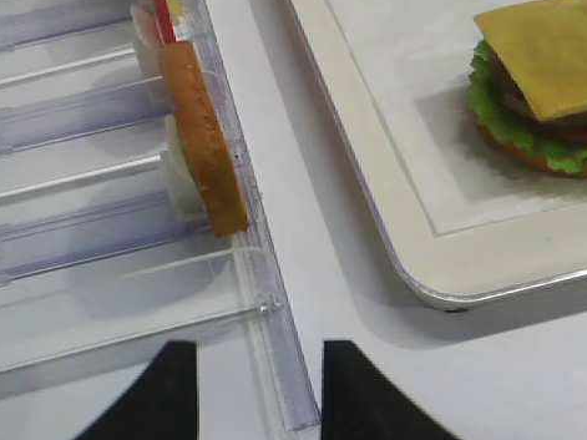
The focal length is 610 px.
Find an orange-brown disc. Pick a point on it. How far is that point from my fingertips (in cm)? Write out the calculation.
Where the fingertips would meet: at (261, 384), depth: about 12.1 cm
Orange-brown disc: at (206, 147), depth: about 26.5 cm
Forward = object depth - fingertip depth = 26.5 - 12.1 = 14.4 cm
Right of the fingertips: about -2.3 cm
Down from the fingertips: about -6.9 cm
Distance = sqrt(forward^2 + right^2 + down^2) = sqrt(14.4^2 + (-2.3)^2 + (-6.9)^2) = 16.1 cm
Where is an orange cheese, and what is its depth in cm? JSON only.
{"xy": [572, 50], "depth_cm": 31.9}
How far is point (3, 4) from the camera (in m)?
0.490
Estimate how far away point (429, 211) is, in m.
0.332
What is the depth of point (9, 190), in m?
0.381
